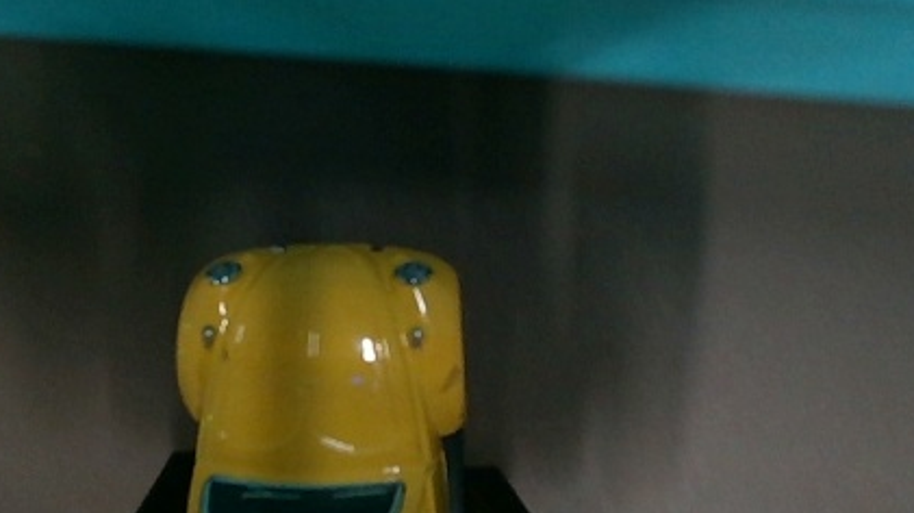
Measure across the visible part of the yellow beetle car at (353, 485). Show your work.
Actual size ≈ 4.4 cm
Opposite edges: (192, 487), (459, 485)
Size in pixels = sqrt((459 - 192)^2 + (487 - 485)^2) = 267 px
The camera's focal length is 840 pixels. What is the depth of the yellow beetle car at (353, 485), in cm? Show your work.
Distance = focal length * actual size / size in pixels = 840 * 4.4 / 267 = 13.8 cm
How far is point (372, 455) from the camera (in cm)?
12.8
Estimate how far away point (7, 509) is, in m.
0.165
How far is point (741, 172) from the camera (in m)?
0.153
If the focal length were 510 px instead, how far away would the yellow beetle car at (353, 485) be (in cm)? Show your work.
Distance = focal length * actual size / size in pixels = 510 * 4.4 / 267 = 8.4 cm
